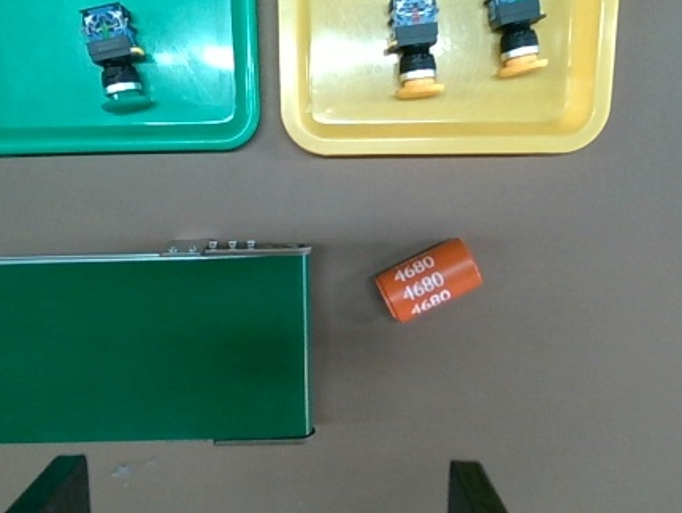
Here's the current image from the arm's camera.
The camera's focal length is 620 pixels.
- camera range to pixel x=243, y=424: 490 millimetres.
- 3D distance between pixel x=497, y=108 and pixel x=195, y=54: 255 millimetres.
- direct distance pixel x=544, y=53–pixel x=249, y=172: 265 millimetres.
